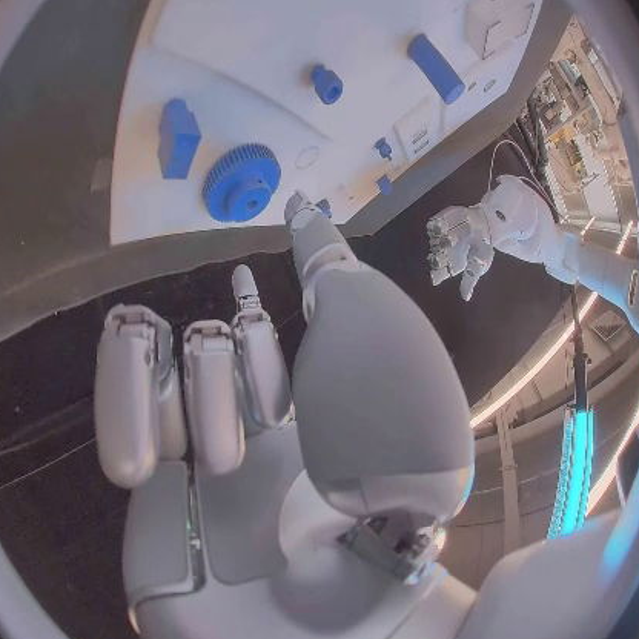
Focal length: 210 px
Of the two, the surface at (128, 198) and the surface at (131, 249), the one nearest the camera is the surface at (128, 198).
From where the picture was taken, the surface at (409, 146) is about 8.7 in away.
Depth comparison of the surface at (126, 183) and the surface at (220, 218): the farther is the surface at (220, 218).
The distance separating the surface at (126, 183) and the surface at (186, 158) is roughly 1.9 in.
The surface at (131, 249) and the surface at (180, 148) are 4.2 in apart.
